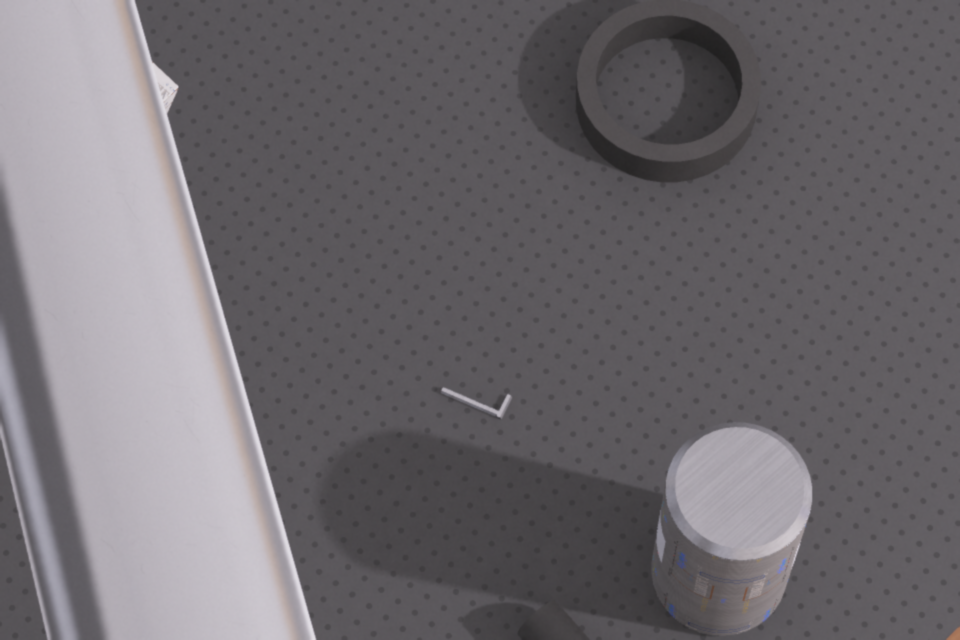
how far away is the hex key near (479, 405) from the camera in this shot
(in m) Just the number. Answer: 1.39
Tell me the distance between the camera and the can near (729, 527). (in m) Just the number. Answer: 1.24
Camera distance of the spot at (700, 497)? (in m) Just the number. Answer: 1.24
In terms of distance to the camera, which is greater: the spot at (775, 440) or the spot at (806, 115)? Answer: spot at (806, 115)
